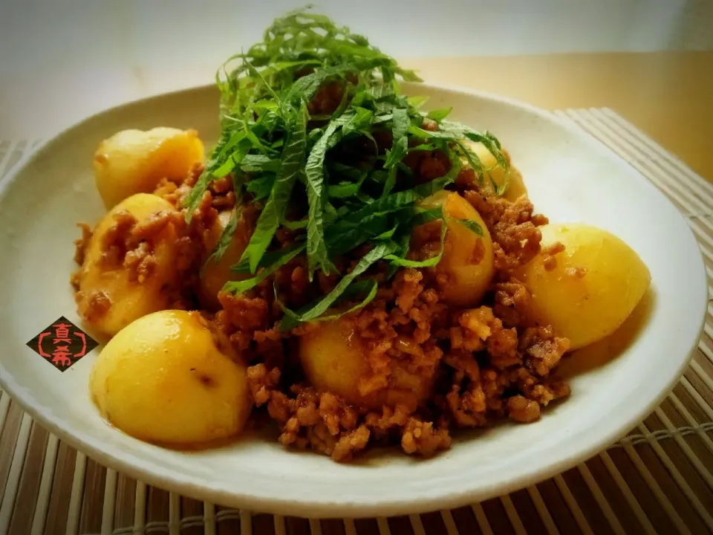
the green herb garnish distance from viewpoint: 25 centimetres
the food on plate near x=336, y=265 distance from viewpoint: 24 centimetres
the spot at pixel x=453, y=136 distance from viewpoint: 26 centimetres
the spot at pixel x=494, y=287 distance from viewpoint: 25 centimetres
